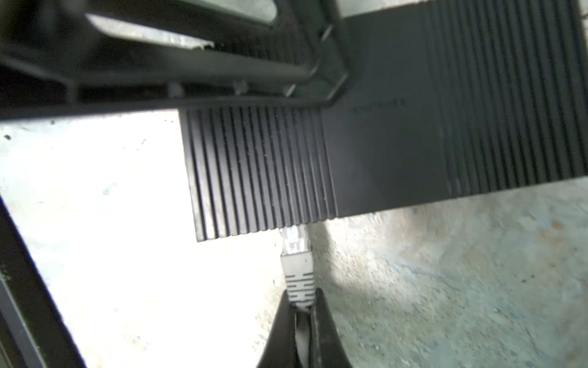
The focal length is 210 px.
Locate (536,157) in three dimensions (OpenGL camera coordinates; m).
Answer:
(0.084, 0.008, -0.074)

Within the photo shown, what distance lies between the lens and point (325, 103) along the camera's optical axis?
7.5 cm

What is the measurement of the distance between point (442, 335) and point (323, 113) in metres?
0.107

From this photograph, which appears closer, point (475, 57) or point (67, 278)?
point (475, 57)

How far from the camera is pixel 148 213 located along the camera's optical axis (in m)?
0.103

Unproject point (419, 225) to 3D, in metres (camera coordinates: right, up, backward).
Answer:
(0.054, -0.019, -0.096)

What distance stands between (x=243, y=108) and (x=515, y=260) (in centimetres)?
13.3

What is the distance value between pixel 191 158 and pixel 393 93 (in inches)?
3.12

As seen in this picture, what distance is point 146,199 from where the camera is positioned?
103mm

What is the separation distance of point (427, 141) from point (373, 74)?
0.030 meters

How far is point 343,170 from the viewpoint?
7.7 cm

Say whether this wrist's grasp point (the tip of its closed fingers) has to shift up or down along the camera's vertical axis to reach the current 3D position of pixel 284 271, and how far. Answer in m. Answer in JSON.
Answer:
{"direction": "up", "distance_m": 0.017}

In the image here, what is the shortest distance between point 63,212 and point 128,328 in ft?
0.210

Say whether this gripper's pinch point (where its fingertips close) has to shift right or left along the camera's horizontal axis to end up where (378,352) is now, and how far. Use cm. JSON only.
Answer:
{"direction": "right", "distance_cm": 3.6}

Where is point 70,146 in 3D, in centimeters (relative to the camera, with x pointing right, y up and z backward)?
(-11.9, 1.6, -10.6)

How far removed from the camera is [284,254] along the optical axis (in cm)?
8.3

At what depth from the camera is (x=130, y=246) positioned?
0.103 metres

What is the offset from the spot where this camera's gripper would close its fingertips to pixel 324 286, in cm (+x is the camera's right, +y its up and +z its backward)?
(1.1, 0.4, -0.3)

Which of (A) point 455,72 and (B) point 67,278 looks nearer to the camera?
(A) point 455,72

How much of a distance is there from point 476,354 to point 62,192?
0.701ft

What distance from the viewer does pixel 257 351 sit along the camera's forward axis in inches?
3.88

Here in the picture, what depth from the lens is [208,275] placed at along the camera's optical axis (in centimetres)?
10.1

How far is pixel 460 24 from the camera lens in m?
0.075

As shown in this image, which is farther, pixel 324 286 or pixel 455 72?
pixel 324 286

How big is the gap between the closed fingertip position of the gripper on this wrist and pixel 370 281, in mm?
33
